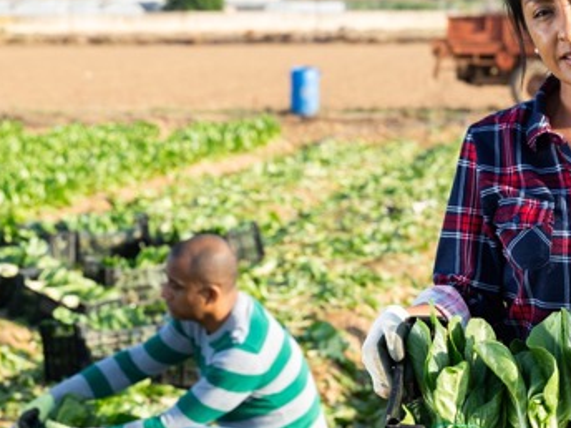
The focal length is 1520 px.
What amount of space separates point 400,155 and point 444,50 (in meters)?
6.51

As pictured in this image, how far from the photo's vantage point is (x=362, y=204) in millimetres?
14255

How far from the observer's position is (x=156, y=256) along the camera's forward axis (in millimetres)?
9811

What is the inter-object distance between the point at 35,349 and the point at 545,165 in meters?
6.25

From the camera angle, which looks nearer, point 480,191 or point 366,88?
point 480,191

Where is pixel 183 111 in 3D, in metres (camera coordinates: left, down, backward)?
(1.88, -1.88, -28.08)

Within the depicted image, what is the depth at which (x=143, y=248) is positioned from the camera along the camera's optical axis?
1029cm

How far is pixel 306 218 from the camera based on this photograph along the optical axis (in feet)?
43.8

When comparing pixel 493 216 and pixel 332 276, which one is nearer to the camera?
pixel 493 216

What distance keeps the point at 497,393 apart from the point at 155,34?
6323cm

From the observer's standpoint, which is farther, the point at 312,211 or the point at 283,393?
the point at 312,211

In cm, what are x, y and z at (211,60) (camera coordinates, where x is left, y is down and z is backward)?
(223, -464, -4614)

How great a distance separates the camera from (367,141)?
22239mm

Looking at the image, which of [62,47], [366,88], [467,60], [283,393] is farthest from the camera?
[62,47]

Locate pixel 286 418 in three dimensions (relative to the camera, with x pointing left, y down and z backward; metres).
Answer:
(0.00, 0.74, -5.49)

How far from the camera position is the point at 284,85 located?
36.1m

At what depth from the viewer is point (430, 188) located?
15.4 metres

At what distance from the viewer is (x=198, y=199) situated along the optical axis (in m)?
13.7

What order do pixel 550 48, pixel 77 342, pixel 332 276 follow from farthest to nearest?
1. pixel 332 276
2. pixel 77 342
3. pixel 550 48

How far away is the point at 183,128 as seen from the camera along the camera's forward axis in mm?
22197

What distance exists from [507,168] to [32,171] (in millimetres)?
11936

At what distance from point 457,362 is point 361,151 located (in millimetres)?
17050

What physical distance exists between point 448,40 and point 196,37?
118 feet
